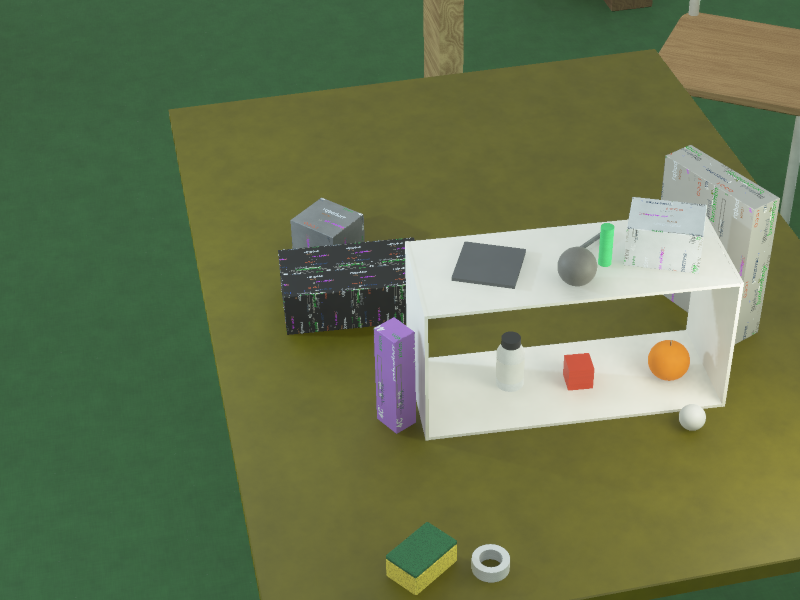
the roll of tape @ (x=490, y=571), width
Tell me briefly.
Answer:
Roughly 0.05 metres.
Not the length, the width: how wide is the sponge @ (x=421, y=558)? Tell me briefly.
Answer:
Somewhere near 0.07 metres.
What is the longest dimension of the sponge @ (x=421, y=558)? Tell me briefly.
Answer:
About 0.09 metres.
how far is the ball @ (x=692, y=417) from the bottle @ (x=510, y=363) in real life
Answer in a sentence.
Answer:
I'd say 0.28 metres.
